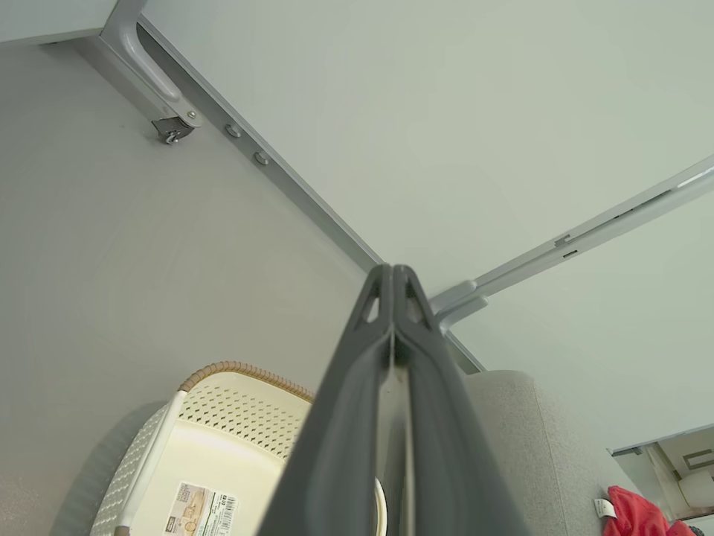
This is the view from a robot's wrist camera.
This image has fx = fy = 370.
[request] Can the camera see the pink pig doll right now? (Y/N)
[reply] N
[request] How much is the distance from the surface at (542,356) to the surface at (84,171)?
[reply] ~1194 millimeters
[request] Give the pixel coordinates of the basket.
[reply] (203,439)
